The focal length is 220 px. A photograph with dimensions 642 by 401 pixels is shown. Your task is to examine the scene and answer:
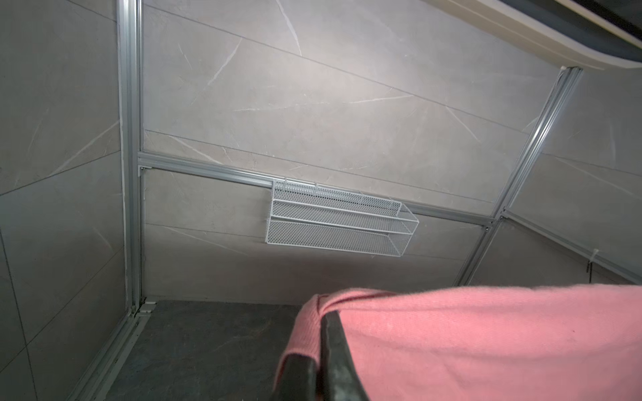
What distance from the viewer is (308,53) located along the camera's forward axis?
562mm

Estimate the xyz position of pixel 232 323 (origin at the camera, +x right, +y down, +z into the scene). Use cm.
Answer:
(-26.4, 37.3, 67.3)

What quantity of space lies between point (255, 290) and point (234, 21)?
739 millimetres

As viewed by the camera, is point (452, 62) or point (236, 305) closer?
point (452, 62)

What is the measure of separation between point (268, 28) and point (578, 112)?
3.152ft

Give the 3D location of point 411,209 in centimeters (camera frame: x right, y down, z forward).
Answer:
(31.4, 5.9, 77.8)

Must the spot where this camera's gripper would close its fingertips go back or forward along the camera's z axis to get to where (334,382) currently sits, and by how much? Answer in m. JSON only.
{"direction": "back", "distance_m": 0.037}

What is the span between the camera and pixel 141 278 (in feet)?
2.244

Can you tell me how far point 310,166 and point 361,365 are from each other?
1.861 feet

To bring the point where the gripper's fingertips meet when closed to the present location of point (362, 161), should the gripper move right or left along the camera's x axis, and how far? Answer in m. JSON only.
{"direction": "right", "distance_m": 0.130}

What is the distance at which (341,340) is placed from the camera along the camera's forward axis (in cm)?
7.2

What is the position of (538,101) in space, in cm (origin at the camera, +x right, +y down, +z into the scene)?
(72.6, -27.9, 74.7)

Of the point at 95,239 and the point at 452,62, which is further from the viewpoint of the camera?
the point at 452,62

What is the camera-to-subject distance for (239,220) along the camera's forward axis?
685 mm

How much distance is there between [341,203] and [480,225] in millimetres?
598

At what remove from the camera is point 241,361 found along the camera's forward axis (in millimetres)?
591

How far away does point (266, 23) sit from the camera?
524 mm

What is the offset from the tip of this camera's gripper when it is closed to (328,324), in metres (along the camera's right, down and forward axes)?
(0.003, -0.008, -0.016)

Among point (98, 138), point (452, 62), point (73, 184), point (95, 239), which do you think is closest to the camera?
point (73, 184)

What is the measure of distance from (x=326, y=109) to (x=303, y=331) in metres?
0.599

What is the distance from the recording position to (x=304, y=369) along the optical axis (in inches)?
2.41

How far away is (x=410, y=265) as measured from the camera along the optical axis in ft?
2.916

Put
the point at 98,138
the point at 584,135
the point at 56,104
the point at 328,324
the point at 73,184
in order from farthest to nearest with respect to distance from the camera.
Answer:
the point at 584,135 → the point at 98,138 → the point at 73,184 → the point at 56,104 → the point at 328,324

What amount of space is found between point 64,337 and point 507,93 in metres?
1.267

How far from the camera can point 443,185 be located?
78.5cm

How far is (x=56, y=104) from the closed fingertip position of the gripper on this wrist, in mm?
531

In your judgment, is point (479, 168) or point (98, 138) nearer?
point (98, 138)
